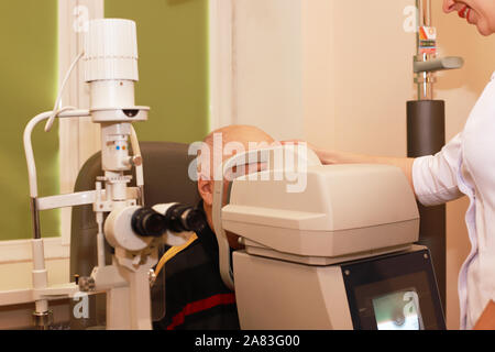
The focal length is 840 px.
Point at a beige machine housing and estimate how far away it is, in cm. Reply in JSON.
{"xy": [314, 241], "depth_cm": 143.8}
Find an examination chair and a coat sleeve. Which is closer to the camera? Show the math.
Examination chair: at (156, 190), depth ≈ 204.6 cm
Coat sleeve: at (438, 175), depth ≈ 170.7 cm
Compare the depths: 170.7 < 204.6
Closer: coat sleeve
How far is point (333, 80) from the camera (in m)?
2.688
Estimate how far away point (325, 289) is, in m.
1.442
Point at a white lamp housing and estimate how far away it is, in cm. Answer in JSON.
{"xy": [111, 51], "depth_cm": 139.1}
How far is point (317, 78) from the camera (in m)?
2.628
